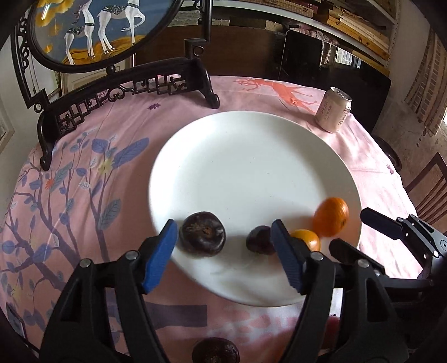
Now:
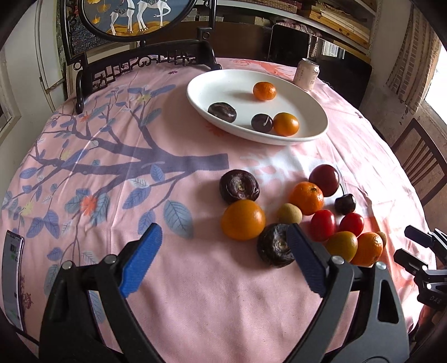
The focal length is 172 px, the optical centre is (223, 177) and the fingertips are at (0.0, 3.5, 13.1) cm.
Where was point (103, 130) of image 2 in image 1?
[62, 219]
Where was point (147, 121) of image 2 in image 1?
[105, 221]
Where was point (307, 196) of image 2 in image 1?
out of view
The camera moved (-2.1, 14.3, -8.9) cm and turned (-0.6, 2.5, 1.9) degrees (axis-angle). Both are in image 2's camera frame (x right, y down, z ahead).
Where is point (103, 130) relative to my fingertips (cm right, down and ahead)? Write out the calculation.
Match in image 1: (62, 219)
Lens distortion: too large to triangulate
Depth by eye ≈ 23.1 cm
Right of the camera ≈ -20.3 cm
Down from the camera ≈ -7.9 cm
Offset = (right, down, depth) - fingertips = (-20.3, -7.9, 23.1) - (0.0, 3.5, 13.1) = (-20.3, -11.4, 10.0) cm
Would closing now pinch that exact spot? no
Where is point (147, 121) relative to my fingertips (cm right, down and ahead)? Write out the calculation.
Match in image 1: (105, 221)
Lens distortion: too large to triangulate
Depth by eye ≈ 24.4 cm
Right of the camera ≈ -12.1 cm
Down from the camera ≈ -8.9 cm
Offset = (right, down, depth) - fingertips = (-12.1, -8.9, 24.4) - (0.0, 3.5, 13.1) = (-12.1, -12.4, 11.3) cm
Would closing now pinch that exact spot? no
